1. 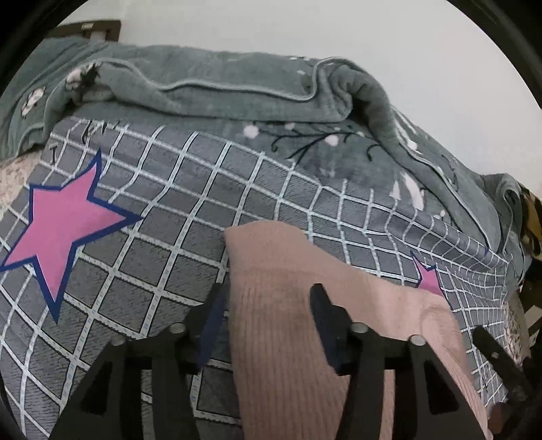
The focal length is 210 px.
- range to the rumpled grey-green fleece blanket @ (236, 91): 22.8 cm
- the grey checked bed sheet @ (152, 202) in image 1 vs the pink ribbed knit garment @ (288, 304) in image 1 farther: the grey checked bed sheet
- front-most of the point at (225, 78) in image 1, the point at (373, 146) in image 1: the point at (225, 78) in image 1
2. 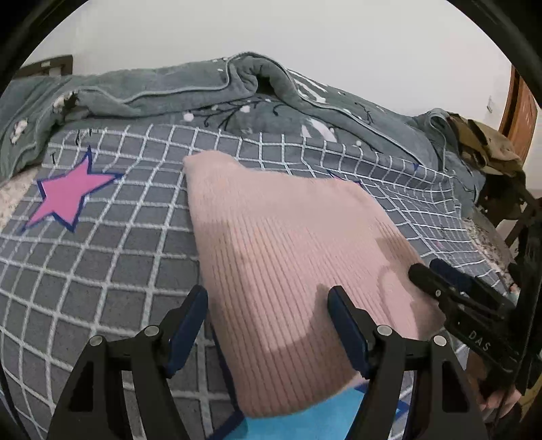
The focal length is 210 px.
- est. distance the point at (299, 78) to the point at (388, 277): 55.7 cm
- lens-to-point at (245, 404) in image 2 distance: 7.9 cm
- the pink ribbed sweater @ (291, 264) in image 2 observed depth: 13.6 cm
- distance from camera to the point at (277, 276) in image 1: 13.6 cm
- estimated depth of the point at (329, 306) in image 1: 9.5 cm
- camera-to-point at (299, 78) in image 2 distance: 44.8 cm
